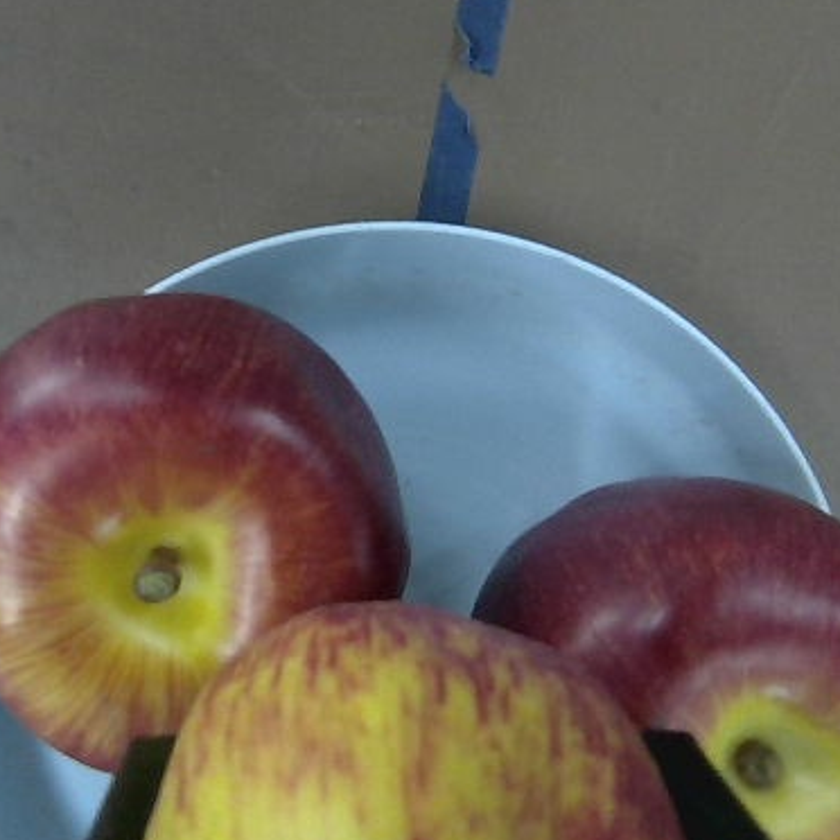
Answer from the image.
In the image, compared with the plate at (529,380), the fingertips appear lower.
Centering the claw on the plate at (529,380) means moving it 28 mm to the right and 59 mm up.
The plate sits 212 mm from the camera.
